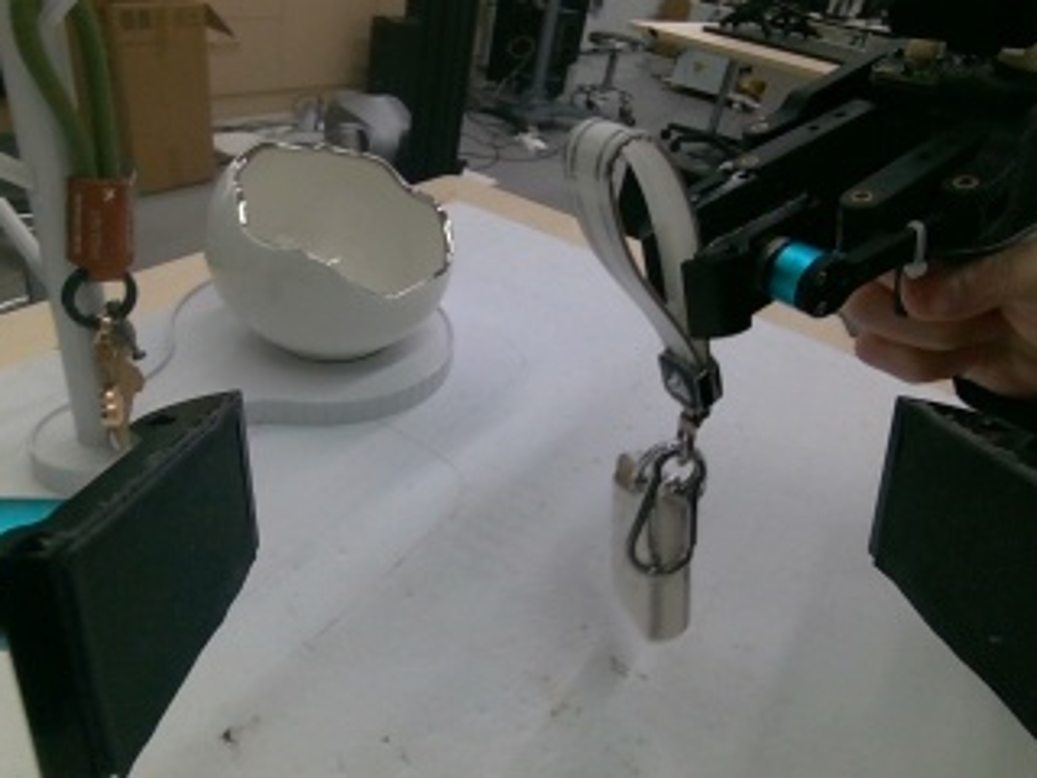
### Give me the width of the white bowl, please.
4.8in

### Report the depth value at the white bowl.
17.1in

